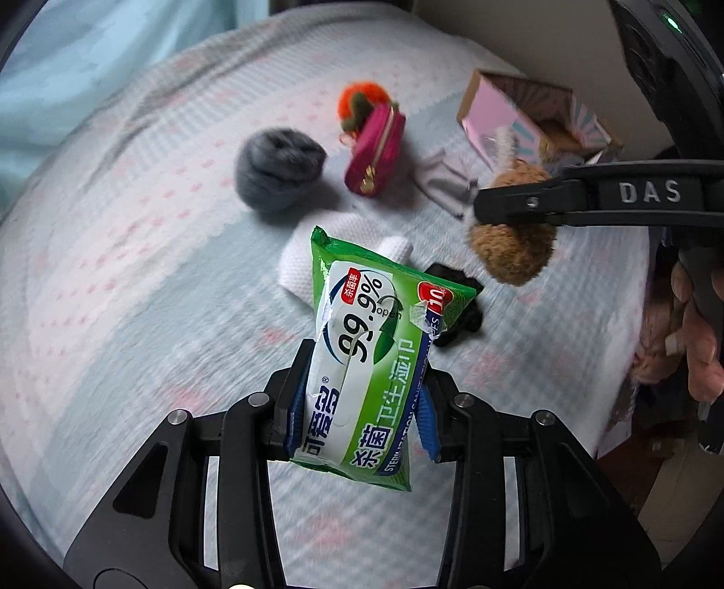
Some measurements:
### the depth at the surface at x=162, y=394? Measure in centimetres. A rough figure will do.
The surface at x=162, y=394 sits about 19 centimetres away.

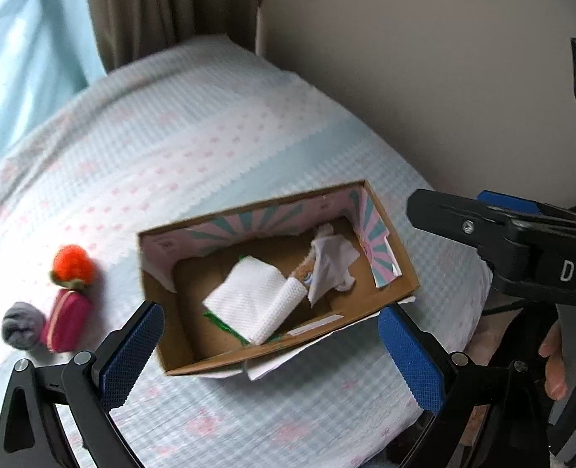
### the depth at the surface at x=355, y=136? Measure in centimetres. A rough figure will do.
The surface at x=355, y=136 sits about 51 centimetres away.

